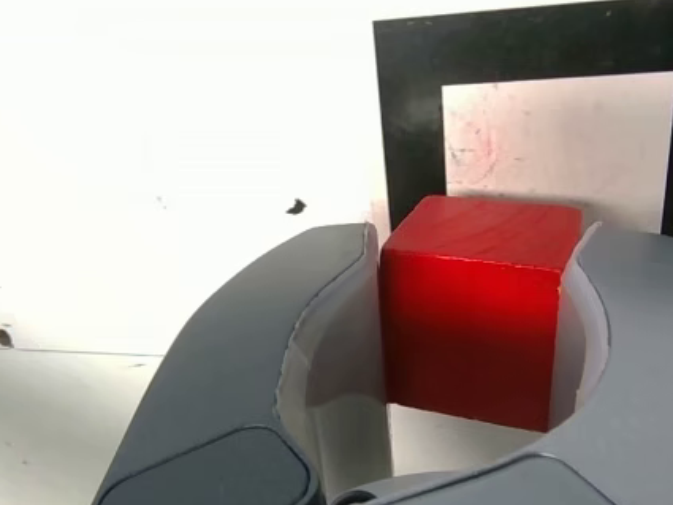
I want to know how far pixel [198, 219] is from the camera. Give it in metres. About 0.211m.
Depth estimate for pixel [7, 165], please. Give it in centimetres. It's roughly 22.3cm from the lens.
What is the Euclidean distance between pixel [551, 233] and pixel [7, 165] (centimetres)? I'd say 18.6cm.
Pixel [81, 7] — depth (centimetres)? Somewhere near 19.4cm.
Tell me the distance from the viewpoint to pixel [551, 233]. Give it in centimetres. About 13.5cm from the camera.
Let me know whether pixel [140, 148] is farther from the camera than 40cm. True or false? False.
